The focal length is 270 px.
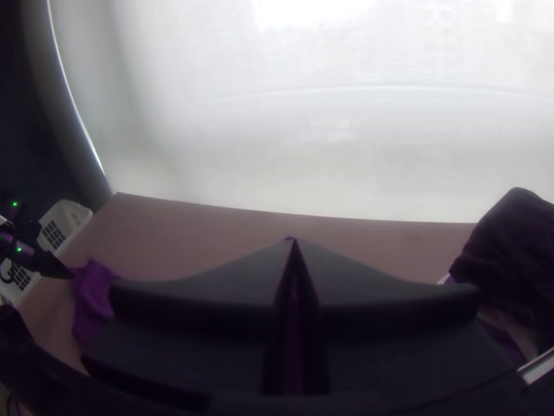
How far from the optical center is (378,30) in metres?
0.366

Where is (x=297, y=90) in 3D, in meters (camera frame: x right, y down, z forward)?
(0.040, -0.239, 0.501)

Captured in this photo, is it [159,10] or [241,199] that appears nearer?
[159,10]

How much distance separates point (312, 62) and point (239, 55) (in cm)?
16.1

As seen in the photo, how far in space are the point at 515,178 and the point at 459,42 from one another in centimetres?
32.4

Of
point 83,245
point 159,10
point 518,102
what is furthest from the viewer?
point 83,245

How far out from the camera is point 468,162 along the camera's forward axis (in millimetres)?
441

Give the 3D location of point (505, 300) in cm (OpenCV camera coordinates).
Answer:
(19.5, 9.0, 15.7)

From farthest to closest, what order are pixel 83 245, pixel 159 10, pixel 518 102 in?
1. pixel 83 245
2. pixel 159 10
3. pixel 518 102

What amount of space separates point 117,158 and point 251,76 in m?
0.727

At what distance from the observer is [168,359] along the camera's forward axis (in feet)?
0.115

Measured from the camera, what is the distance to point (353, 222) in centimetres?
48.2

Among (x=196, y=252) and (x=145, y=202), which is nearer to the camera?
(x=196, y=252)

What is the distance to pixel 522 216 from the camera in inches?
7.39

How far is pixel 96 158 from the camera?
1.011 meters

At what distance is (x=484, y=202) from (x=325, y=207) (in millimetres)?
399

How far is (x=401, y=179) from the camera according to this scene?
1.747 ft

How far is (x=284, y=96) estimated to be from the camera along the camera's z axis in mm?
520

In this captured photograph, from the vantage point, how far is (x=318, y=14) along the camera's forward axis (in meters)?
0.385

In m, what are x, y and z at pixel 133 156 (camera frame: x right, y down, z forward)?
(-0.533, -0.175, 0.860)

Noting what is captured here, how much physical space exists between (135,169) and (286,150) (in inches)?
25.27

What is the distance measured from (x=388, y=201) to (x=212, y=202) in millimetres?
528

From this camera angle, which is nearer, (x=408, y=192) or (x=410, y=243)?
(x=410, y=243)
